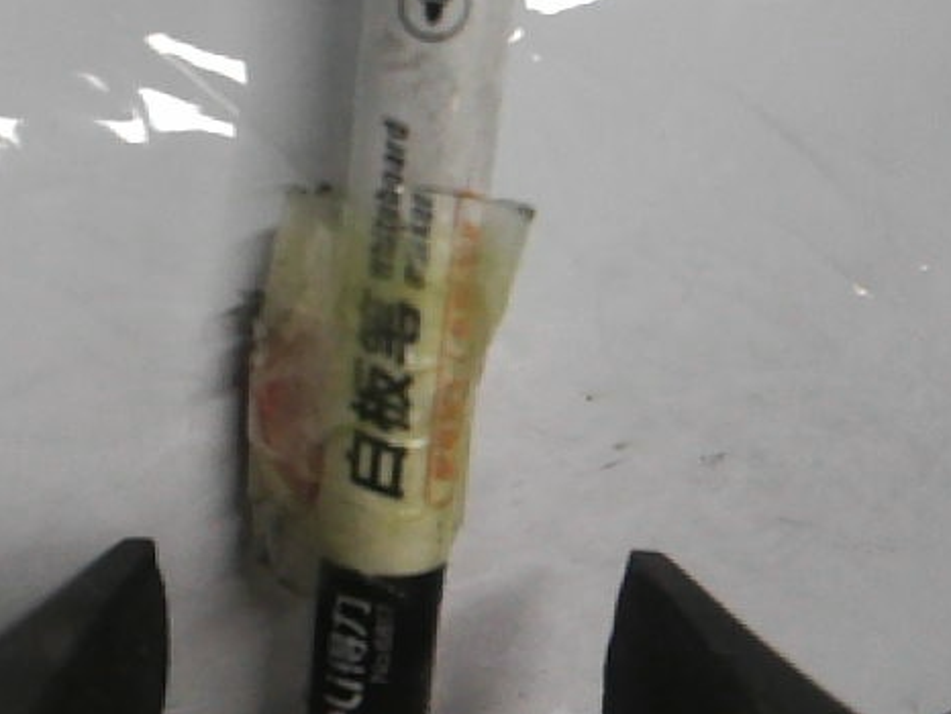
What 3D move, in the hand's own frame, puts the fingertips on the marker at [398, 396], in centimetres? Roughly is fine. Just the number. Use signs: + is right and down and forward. (0, -3, -1)
